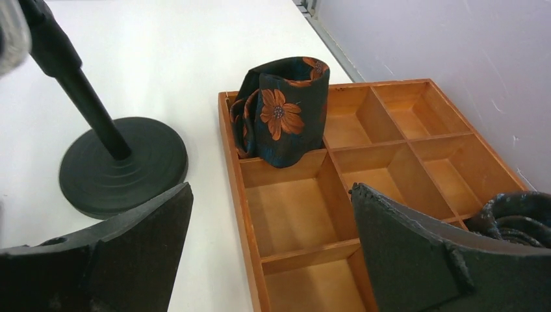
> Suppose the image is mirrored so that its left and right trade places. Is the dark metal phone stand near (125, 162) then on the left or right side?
Right
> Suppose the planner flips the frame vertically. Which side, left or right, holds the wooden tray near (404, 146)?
Right
